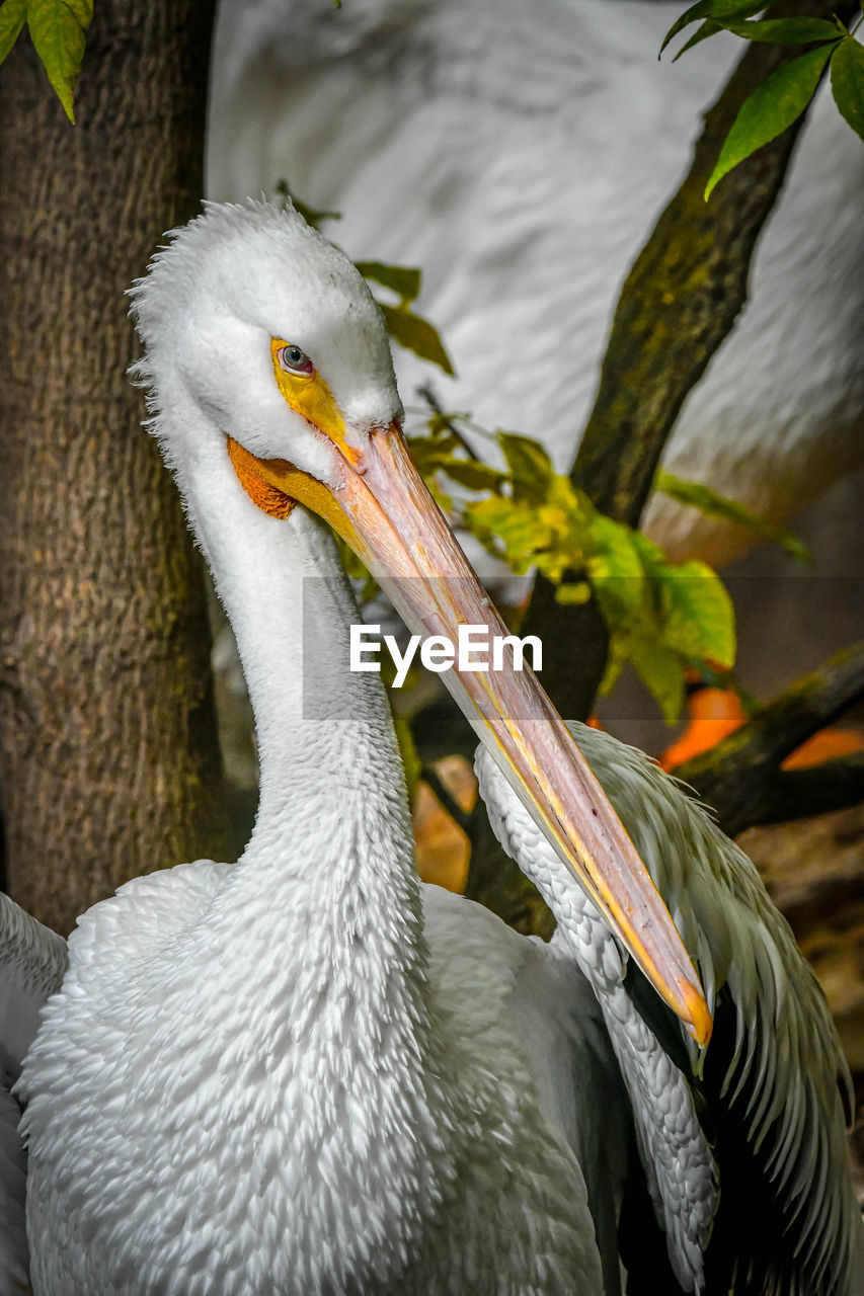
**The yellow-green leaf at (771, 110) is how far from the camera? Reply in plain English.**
Maybe 69.2 cm.

